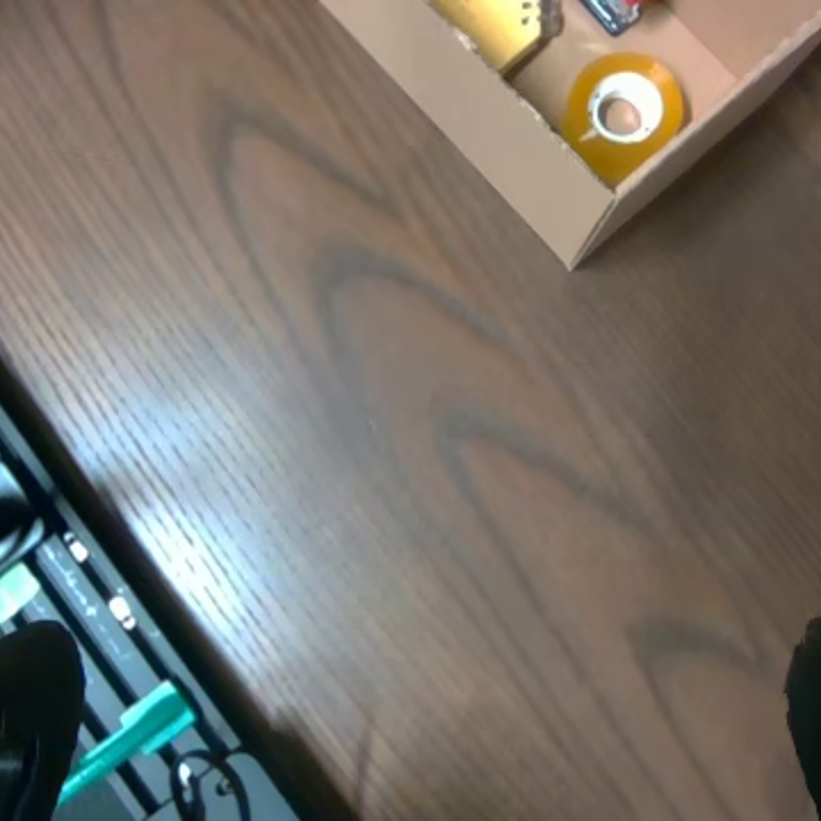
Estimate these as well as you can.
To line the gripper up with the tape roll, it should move 3.8 in to the right and 2.3 in up.
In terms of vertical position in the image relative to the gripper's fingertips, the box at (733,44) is further up.
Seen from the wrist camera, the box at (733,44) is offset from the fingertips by 6.0 in to the right.
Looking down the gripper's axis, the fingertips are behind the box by 13.4 in.
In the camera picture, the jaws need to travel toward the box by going up.
